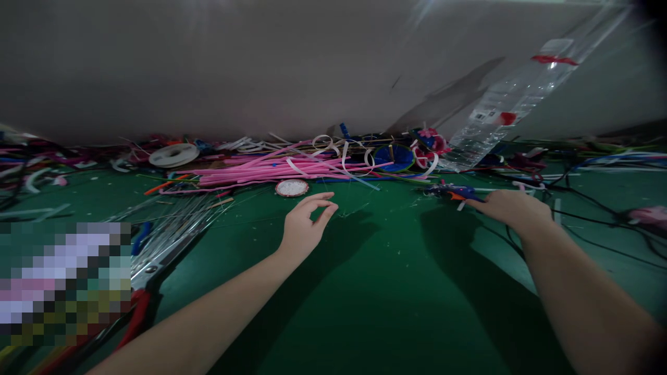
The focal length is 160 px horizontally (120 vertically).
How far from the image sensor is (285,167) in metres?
0.404

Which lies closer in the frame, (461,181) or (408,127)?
(461,181)

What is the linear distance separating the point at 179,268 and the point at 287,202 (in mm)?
204

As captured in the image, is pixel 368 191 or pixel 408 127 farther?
pixel 408 127

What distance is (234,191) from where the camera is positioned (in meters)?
0.379

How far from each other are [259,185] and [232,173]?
0.224 feet

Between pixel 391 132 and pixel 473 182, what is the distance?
0.302 m

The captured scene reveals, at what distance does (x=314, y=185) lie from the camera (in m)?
0.407

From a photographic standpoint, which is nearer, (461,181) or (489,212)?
(489,212)

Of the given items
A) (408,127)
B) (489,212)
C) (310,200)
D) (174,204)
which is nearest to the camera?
(310,200)

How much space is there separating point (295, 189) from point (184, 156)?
0.369m

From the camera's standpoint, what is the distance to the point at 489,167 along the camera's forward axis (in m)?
0.469

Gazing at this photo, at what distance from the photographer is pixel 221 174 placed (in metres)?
0.367

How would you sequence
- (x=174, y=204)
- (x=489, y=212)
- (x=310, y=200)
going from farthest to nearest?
(x=174, y=204)
(x=489, y=212)
(x=310, y=200)

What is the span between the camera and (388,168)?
1.423 ft

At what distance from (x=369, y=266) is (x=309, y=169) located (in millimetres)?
300

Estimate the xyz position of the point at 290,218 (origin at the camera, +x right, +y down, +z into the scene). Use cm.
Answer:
(-7.1, 6.1, 23.8)

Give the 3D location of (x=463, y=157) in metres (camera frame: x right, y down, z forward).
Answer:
(0.342, -0.108, 0.446)

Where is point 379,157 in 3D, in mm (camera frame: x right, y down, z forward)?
(116, -110, 464)

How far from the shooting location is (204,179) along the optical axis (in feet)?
1.228

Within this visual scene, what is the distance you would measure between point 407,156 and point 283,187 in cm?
34.1

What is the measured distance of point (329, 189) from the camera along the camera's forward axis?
1.315 ft

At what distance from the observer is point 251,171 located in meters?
0.384
